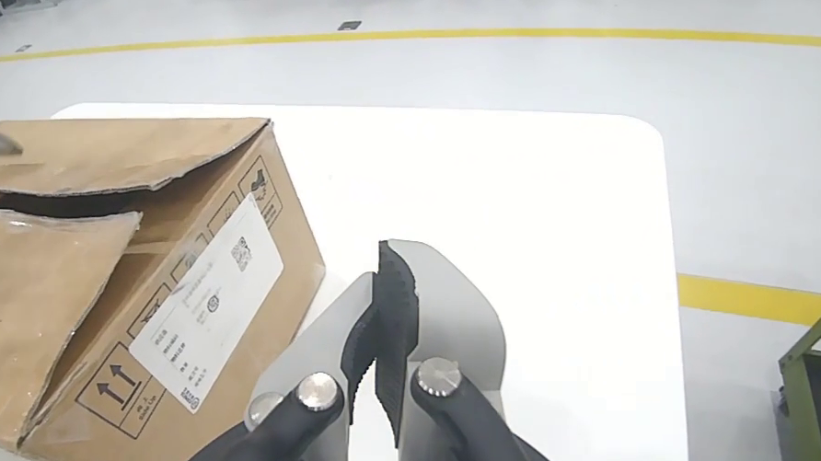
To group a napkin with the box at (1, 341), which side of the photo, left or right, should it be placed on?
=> left
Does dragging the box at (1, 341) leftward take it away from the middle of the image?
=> yes
